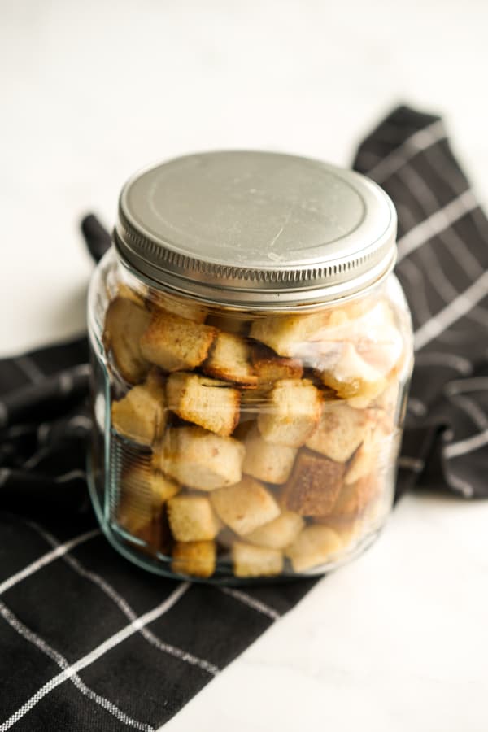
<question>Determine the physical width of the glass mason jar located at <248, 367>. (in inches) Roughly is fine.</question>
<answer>I'd put it at 5 inches.</answer>
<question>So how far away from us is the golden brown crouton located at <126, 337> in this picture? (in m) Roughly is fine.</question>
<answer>I'd estimate 0.52 metres.</answer>
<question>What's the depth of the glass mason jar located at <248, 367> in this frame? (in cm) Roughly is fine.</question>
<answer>Roughly 50 centimetres from the viewpoint.</answer>
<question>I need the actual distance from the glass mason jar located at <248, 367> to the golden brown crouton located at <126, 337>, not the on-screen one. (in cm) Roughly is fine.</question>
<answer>5 centimetres</answer>
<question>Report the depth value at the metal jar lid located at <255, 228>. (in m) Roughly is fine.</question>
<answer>0.50 metres from the camera.</answer>
